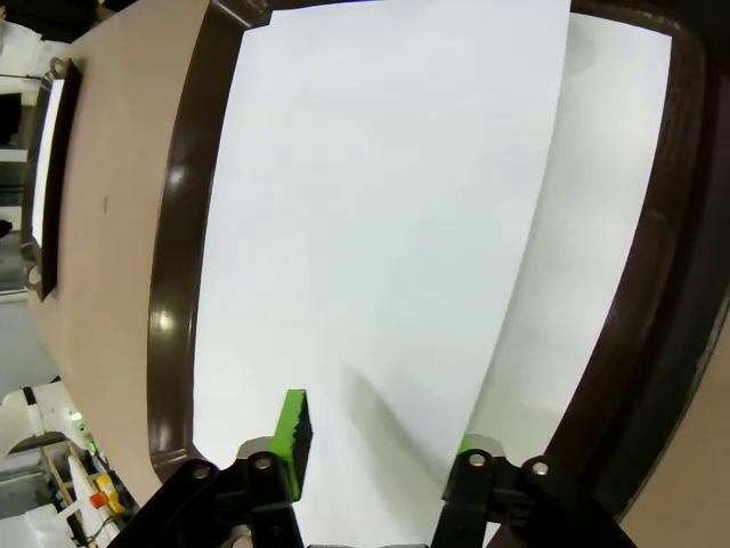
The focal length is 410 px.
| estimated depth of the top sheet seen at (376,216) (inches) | 6 |
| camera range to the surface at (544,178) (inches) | 5 |
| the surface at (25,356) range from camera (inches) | 128 |
